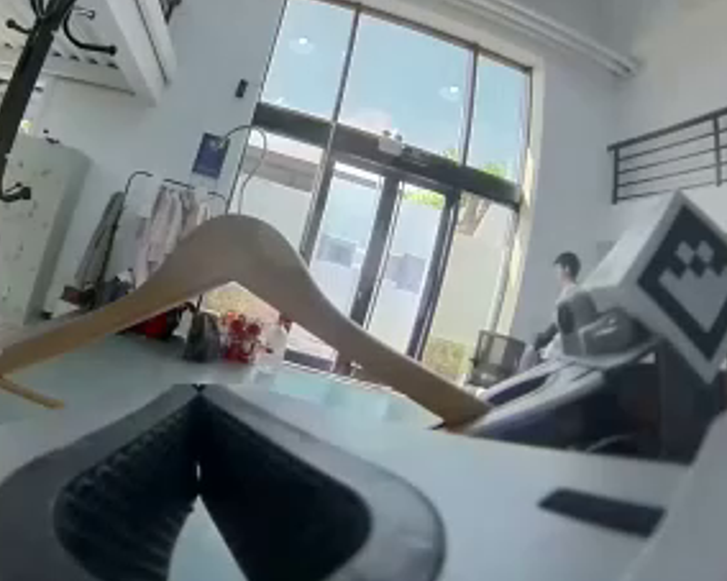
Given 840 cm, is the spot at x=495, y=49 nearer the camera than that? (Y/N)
Y
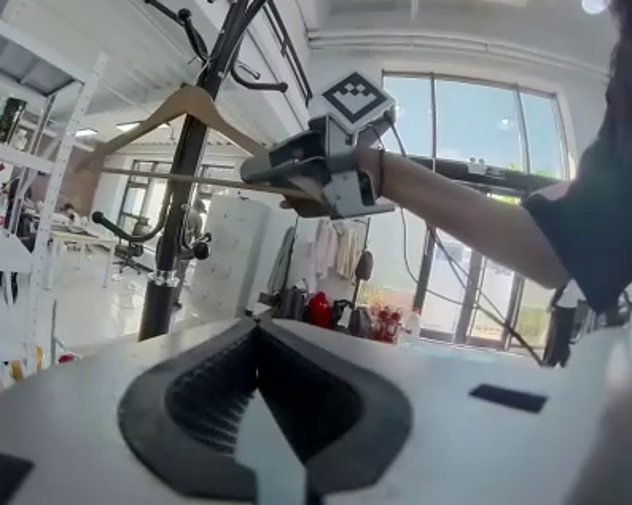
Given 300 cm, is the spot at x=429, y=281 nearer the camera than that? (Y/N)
N
